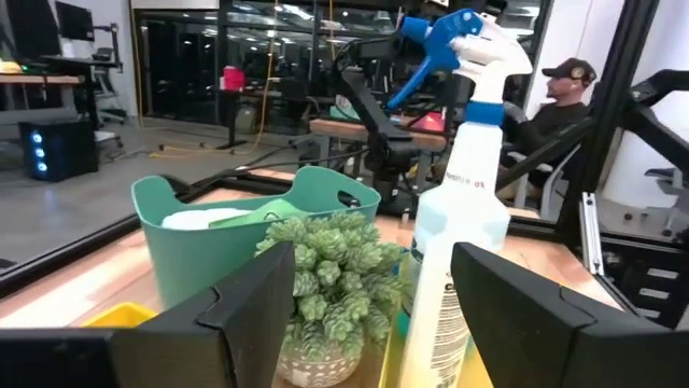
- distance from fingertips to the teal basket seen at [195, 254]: 25.9 cm
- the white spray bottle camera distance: 30.9 cm
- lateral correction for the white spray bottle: 9.2 cm to the right
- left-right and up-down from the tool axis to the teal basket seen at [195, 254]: 15.0 cm to the left, 10.3 cm down
